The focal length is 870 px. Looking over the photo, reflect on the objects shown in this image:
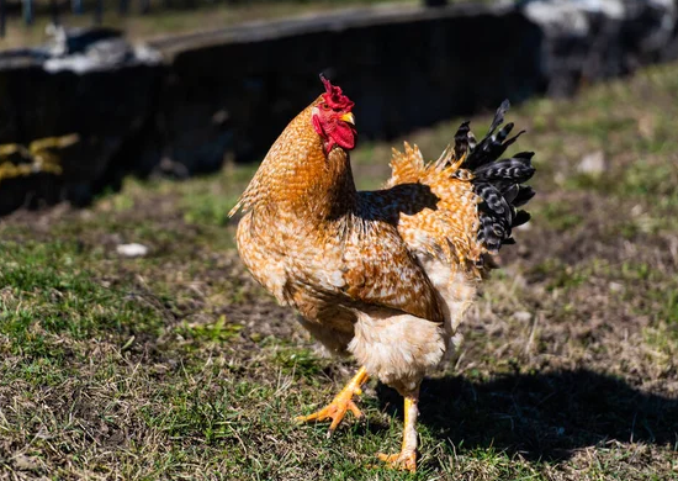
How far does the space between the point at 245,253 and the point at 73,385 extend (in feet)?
3.38

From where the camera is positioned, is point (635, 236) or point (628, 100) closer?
point (635, 236)

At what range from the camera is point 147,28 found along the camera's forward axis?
316 inches

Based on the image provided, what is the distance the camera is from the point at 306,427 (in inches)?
171

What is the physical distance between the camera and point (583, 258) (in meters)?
6.49

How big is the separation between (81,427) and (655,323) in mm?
3709

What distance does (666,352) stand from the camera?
5.39 meters

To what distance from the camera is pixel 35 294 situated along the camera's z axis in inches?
187

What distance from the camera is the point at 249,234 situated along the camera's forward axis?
410 cm

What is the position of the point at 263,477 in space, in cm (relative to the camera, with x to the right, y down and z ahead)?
(-34, 108, 395)

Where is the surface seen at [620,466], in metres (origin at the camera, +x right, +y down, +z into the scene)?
(1.45, 1.17, 4.50)

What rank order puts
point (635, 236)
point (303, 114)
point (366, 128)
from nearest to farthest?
point (303, 114) < point (635, 236) < point (366, 128)

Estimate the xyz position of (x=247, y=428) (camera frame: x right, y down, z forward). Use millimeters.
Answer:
(-442, 904, 4190)

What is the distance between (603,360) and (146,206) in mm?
3714

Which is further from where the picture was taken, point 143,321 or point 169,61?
point 169,61

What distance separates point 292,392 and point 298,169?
1362 mm

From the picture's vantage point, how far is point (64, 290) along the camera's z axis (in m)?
4.89

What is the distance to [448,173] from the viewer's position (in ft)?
14.9

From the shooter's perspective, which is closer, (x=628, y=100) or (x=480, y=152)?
(x=480, y=152)

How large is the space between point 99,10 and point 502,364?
488 centimetres

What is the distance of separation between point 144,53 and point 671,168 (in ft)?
15.5

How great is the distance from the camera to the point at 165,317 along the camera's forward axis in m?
5.01

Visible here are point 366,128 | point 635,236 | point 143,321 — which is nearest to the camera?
point 143,321
